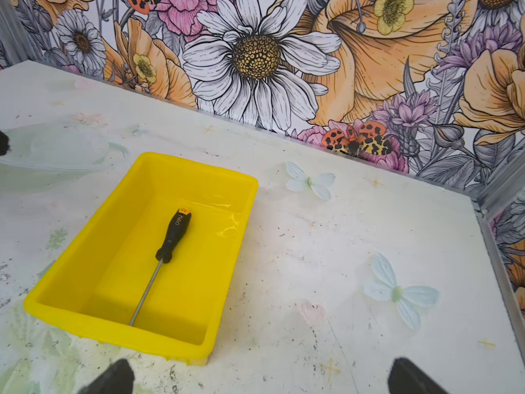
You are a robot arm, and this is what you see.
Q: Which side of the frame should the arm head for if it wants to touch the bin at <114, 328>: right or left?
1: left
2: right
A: 1: left
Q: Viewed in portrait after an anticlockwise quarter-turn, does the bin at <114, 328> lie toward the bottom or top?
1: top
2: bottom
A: 2: bottom
